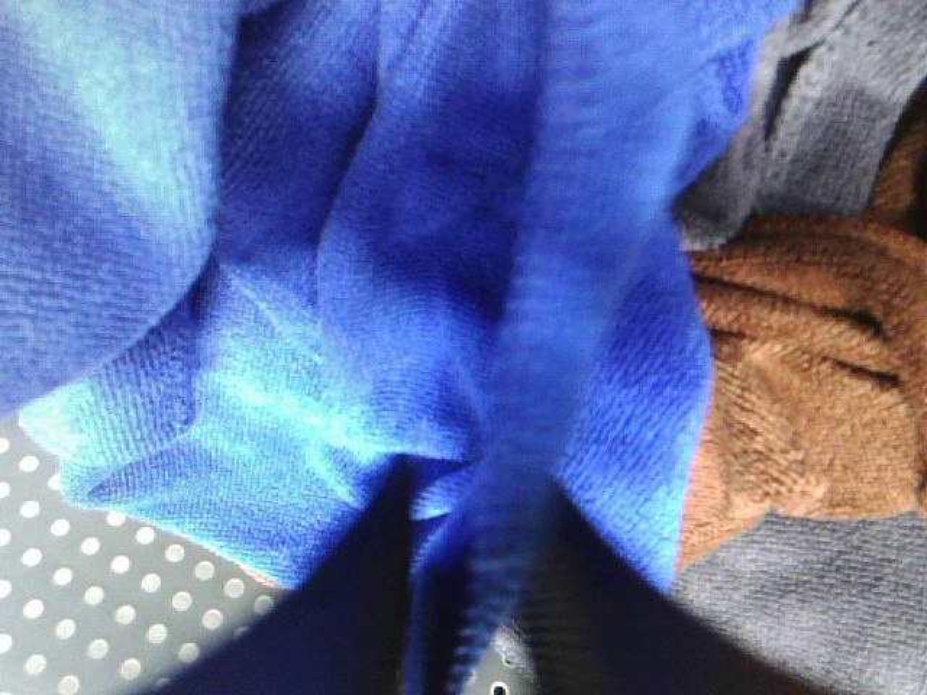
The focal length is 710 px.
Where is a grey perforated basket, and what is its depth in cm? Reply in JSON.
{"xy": [73, 610], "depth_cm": 19.2}
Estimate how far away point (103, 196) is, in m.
0.088
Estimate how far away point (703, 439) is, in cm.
14.2
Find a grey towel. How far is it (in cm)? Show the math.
Location: (840, 131)
Edges: (754, 95), (880, 163)
Size in pixels = sqrt((880 - 754)**2 + (163 - 95)**2) = 143 px
Actual size ~ 2.6 cm
Depth = focal length * actual size / size in pixels = 710 * 2.6 / 143 = 12.9 cm
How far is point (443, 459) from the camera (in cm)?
14.3
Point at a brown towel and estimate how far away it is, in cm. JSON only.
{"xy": [811, 377], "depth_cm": 13.6}
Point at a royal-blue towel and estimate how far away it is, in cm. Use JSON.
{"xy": [378, 261], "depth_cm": 12.8}
